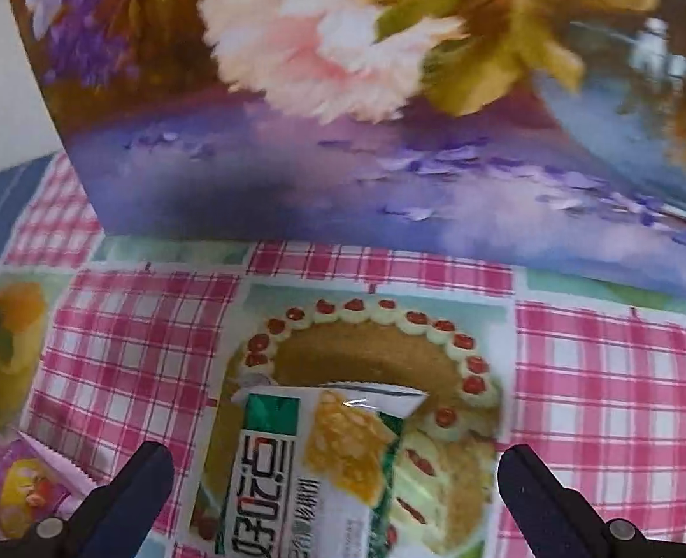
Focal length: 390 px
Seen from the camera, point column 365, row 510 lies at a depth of 10.2 cm.
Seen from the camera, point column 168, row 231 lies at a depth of 20.2 cm.
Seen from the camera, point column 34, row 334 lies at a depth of 19.1 cm.
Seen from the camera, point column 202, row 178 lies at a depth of 17.1 cm.
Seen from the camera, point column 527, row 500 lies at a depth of 7.9 cm.
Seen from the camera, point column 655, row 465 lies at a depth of 10.9 cm.
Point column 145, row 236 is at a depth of 20.9 cm.
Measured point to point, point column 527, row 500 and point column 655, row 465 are 9.0 cm apart.
